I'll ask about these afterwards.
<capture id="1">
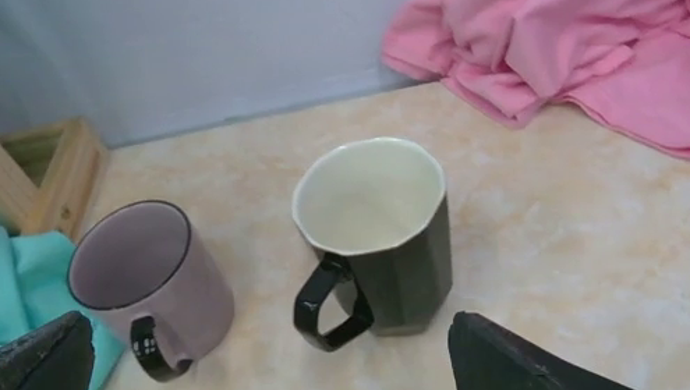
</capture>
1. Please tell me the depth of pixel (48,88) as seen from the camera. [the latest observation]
22.9 inches
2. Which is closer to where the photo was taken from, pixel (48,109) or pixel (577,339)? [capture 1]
pixel (577,339)
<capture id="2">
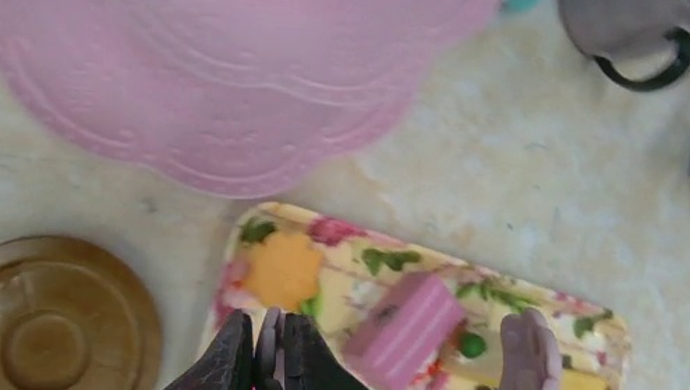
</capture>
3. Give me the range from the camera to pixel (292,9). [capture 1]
21.1 inches
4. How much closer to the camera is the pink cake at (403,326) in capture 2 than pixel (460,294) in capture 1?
2.8 inches
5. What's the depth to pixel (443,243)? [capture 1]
13.0 inches
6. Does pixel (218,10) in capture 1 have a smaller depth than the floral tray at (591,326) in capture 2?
no
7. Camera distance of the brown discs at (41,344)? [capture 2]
10.5 inches
